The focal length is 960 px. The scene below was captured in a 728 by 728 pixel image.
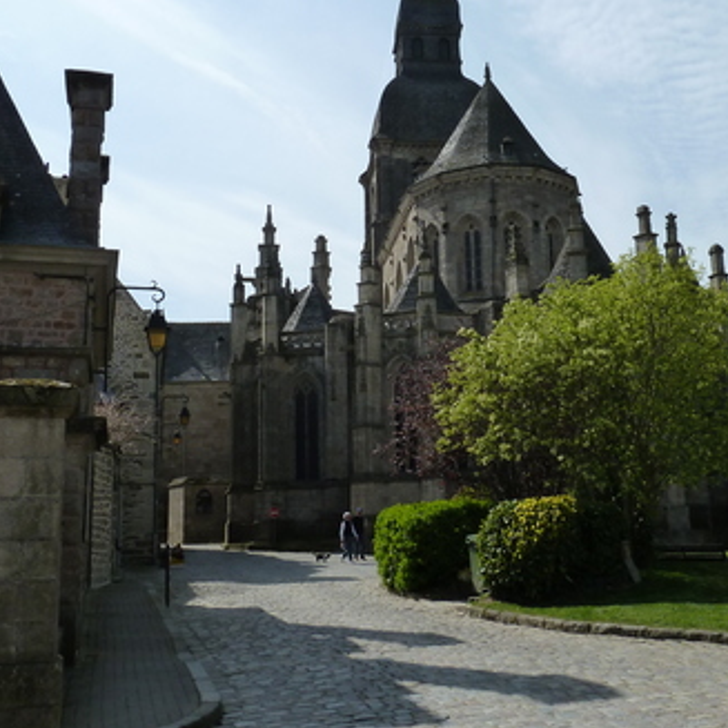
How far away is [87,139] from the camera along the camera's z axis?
1652 centimetres

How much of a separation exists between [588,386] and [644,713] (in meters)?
11.4

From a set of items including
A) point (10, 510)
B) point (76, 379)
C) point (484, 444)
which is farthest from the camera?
point (484, 444)

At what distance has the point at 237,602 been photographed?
18.6 metres

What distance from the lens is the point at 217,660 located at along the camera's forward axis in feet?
37.9

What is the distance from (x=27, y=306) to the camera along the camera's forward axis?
1278 centimetres

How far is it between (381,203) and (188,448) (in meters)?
18.9

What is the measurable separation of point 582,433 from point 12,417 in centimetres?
1350

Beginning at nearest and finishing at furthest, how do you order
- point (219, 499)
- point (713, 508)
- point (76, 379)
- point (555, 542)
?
point (76, 379), point (555, 542), point (713, 508), point (219, 499)

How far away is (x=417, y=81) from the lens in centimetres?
6158

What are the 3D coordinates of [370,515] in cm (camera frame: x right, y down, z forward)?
(29, 591, 3800)

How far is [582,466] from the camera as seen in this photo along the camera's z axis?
61.7ft

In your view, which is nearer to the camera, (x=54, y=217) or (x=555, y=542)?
(x=54, y=217)

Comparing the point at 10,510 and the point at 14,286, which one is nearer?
the point at 10,510

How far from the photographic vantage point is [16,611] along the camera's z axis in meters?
6.74

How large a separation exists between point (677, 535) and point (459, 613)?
18149 mm

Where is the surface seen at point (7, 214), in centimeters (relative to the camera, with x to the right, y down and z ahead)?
(-479, -202, 1317)

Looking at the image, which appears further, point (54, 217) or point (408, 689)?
point (54, 217)

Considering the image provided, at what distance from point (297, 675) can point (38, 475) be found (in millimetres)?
4446

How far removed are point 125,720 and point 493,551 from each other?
9.88m

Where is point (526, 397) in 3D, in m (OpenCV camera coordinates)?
(3.27, 0.67, 19.23)

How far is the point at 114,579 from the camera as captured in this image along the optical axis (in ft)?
83.4

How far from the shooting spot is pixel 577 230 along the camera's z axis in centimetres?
3770
